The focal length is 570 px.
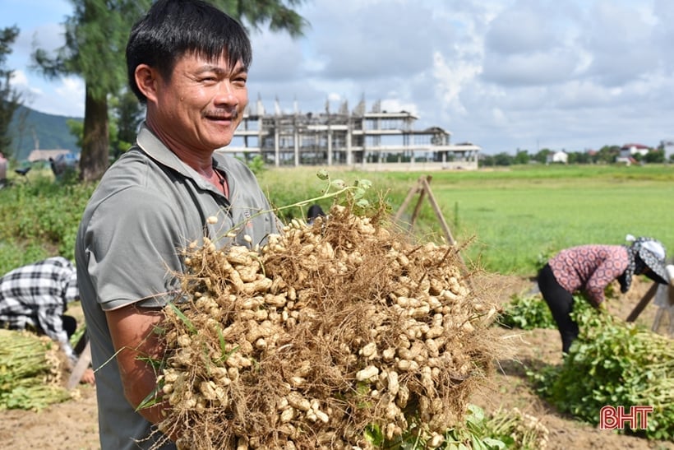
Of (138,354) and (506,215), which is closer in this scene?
(138,354)

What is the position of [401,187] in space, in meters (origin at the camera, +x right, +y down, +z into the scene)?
(1.64, -0.96, 14.52)

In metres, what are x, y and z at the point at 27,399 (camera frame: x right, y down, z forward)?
(-2.79, 1.57, 5.16)

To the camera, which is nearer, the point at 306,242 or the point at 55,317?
the point at 306,242

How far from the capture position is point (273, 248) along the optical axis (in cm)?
153

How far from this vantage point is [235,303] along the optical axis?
141cm

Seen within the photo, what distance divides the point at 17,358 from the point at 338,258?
187 inches

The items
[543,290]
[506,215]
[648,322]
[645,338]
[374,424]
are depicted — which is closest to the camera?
[374,424]

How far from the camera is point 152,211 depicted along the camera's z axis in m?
1.47

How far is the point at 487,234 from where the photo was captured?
15.3 m

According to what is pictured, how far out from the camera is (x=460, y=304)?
1.57m

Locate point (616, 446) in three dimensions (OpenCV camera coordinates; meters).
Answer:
(2.20, 1.74, 4.51)

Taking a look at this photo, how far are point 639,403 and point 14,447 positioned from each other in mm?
5027

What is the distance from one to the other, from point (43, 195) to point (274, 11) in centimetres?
652

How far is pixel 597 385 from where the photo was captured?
511 cm

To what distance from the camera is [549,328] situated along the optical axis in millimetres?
7824

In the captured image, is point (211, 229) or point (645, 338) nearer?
point (211, 229)

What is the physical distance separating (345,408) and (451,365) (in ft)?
0.97

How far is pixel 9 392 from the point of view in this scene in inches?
206

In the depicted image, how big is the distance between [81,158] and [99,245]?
13.5m

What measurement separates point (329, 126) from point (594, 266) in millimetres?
53944

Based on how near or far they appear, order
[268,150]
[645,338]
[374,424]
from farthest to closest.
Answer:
[268,150] > [645,338] > [374,424]

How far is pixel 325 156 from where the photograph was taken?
60.8 m
